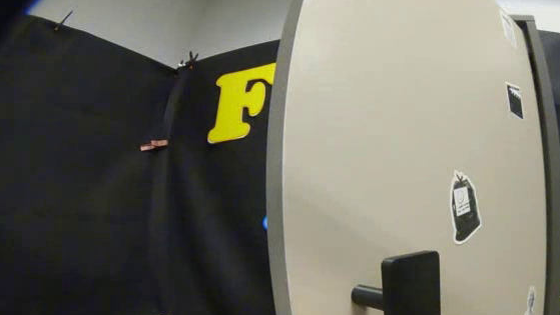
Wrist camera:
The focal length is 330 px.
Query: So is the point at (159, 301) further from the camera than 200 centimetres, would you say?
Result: no
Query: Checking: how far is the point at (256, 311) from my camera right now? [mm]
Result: 946 millimetres
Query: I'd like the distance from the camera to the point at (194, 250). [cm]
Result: 109.3 centimetres
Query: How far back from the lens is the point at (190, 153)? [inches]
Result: 47.8 inches
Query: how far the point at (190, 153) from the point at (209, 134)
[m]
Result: 0.104 metres
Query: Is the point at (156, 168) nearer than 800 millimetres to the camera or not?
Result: no
